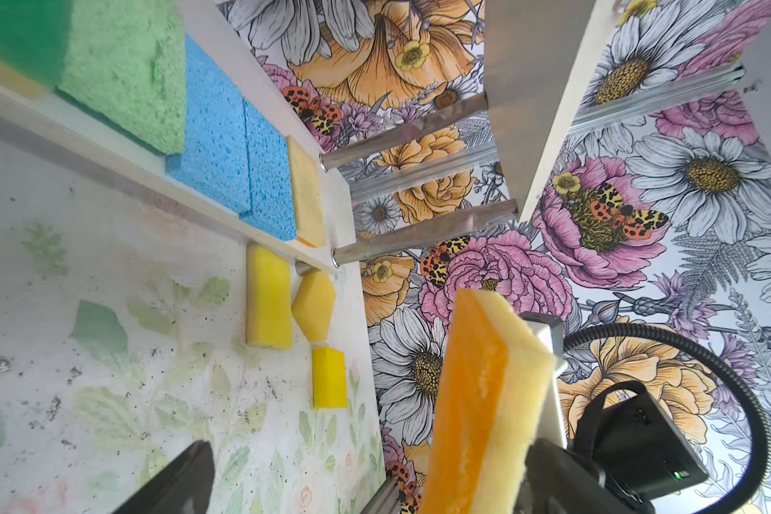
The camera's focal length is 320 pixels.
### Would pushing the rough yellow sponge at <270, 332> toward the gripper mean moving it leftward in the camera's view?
no

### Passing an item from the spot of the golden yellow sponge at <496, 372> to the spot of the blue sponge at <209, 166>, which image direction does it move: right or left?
left

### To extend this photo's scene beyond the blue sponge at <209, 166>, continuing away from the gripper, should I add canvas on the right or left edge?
left

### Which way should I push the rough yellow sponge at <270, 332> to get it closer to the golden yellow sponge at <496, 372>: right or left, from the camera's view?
right

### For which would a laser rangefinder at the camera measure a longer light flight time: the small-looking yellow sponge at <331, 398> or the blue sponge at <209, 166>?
the small-looking yellow sponge

